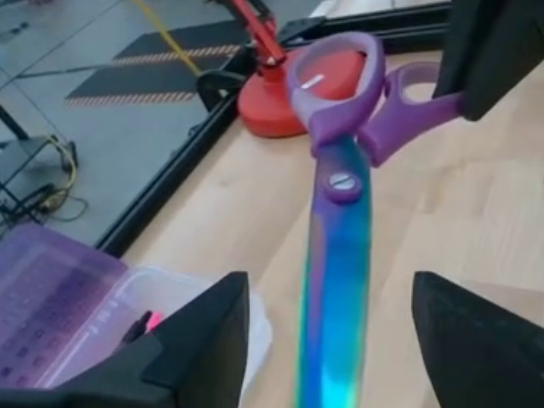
> camera to the rainbow blade @ (331, 312) distance pls
9.3 cm.
> Give the depth of the spot at (396, 38) relative to the camera.
50.3 cm.
> Do you think the spot at (478, 244) or the spot at (78, 30) is closer to the camera?
The spot at (478, 244).
> Compute the norm of the vector from the spot at (5, 92) to the rainbow blade @ (331, 312).
491.3 cm.
